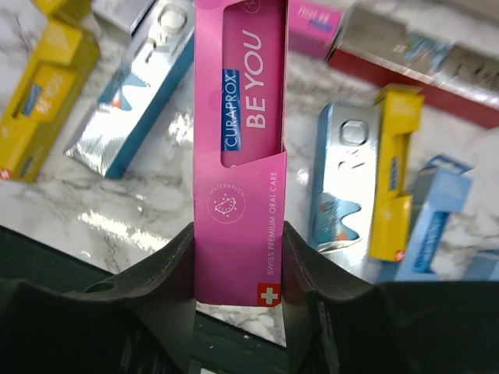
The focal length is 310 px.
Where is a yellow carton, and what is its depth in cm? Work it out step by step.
Position in the image: (65, 58)
Edge pixels: (5, 178), (78, 29)
Span in the image = √((78 − 5)² + (178 − 29)²) = 166 px
Actual span ≈ 15.8 cm
Distance = focal length × actual span / span in the image = 310 × 15.8 / 166 = 29.5 cm
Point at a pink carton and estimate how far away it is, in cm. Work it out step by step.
Position in the image: (242, 39)
Edge pixels: (194, 152), (286, 153)
Span in the image = √((286 − 194)² + (153 − 152)²) = 92 px
Actual span ≈ 4.1 cm
Distance = focal length × actual span / span in the image = 310 × 4.1 / 92 = 13.8 cm
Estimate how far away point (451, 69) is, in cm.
28.3
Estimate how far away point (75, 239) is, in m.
0.315
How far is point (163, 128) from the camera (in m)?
0.321
